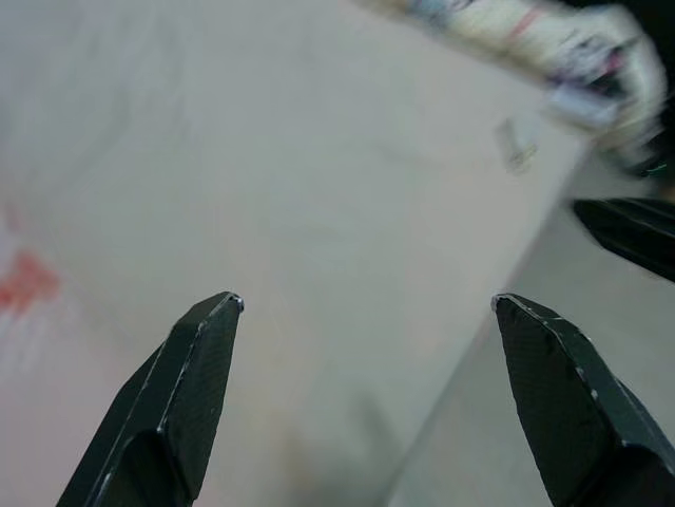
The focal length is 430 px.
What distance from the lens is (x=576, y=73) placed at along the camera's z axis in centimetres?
105.4

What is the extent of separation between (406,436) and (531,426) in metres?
0.366

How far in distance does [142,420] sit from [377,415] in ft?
1.266

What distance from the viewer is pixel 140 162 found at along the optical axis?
509mm

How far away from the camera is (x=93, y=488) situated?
0.194 feet

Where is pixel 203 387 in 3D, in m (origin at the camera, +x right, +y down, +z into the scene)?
(-0.026, 0.026, 0.083)

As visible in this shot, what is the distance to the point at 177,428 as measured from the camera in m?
0.070

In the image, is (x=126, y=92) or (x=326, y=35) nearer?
(x=126, y=92)

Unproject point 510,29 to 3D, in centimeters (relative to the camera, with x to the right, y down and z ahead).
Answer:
(42.4, -55.3, 103.8)

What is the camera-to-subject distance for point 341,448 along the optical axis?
39.2cm

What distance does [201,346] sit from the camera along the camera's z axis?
8.2 centimetres

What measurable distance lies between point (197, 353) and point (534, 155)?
0.912m

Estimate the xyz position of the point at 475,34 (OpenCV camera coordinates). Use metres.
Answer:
(0.333, -0.536, 1.033)

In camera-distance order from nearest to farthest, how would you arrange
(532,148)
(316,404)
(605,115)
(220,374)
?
1. (220,374)
2. (316,404)
3. (532,148)
4. (605,115)

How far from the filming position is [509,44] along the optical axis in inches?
40.96

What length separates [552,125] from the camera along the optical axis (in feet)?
3.203

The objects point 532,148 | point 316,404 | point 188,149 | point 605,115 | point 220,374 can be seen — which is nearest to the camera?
point 220,374

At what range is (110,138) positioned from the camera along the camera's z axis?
51.7 centimetres

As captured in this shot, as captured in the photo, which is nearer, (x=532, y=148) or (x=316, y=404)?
(x=316, y=404)

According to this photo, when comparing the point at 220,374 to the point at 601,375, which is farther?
the point at 220,374

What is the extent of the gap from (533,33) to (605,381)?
47.68 inches

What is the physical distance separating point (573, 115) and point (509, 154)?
1.154ft
